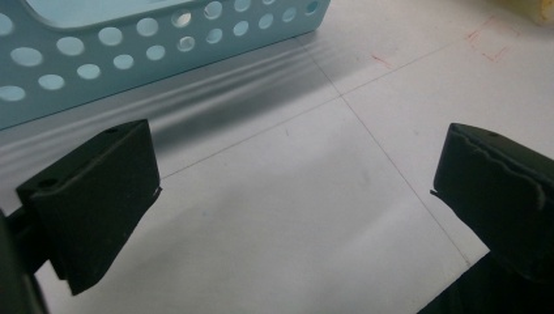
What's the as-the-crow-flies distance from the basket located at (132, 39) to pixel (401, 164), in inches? Around 5.7 in.
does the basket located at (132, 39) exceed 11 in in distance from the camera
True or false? false
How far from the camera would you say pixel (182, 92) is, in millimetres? It's 154 mm away.
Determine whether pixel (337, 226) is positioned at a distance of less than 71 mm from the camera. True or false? false
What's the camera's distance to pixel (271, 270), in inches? Pixel (271, 270) sits about 4.8 in away.
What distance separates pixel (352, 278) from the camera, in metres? Estimated at 0.126 m.
